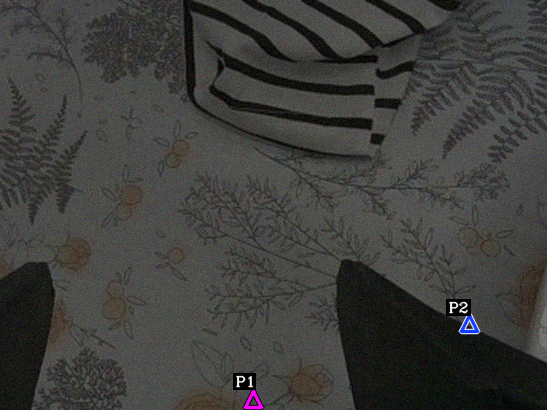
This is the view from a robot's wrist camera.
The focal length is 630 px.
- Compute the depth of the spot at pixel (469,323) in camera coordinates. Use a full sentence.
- The distance from the camera to the spot at pixel (469,323) is 28.9 cm.
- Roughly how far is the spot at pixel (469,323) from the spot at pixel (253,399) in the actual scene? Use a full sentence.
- The 3D distance between the spot at pixel (469,323) and the spot at pixel (253,399) comes to 10.4 cm.
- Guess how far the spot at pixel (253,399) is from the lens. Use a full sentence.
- The z-distance from the camera to the spot at pixel (253,399) is 29.5 cm.
